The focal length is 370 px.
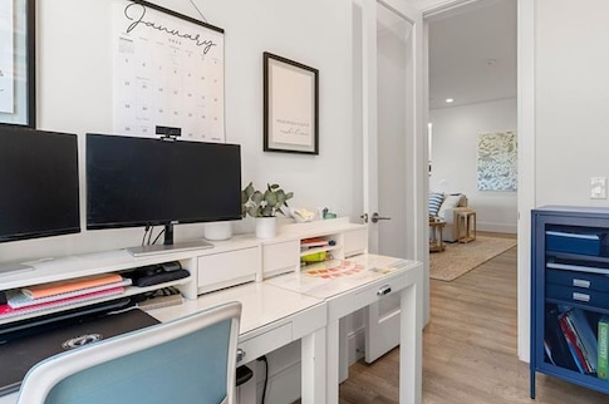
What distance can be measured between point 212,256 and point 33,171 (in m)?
0.57

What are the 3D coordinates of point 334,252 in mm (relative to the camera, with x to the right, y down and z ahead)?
(166, 272, 1943)

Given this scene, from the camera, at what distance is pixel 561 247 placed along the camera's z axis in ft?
5.92

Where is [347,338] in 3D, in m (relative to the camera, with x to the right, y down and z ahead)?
(0.27, 0.84, 2.24)

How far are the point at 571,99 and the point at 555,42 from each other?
37 cm

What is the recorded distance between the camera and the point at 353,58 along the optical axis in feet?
7.62

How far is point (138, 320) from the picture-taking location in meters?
1.09

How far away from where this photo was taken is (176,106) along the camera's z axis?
1534mm

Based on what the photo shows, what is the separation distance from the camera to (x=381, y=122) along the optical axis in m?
2.39

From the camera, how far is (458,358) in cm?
234

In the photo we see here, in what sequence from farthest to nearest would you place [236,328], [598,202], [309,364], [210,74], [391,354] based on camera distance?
[391,354], [598,202], [210,74], [309,364], [236,328]

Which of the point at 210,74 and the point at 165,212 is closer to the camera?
the point at 165,212

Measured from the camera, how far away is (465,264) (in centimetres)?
465

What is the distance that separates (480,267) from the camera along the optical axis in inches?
176

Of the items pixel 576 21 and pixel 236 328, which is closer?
pixel 236 328

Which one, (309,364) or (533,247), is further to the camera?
(533,247)

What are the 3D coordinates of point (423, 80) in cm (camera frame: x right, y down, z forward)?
(89, -90, 265)

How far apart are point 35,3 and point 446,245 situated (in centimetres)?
586

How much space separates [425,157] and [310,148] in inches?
40.4

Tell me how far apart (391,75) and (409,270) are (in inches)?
55.6

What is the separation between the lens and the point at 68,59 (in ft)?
4.23

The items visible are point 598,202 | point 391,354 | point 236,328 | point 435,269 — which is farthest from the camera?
point 435,269

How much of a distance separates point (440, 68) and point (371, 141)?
143 inches
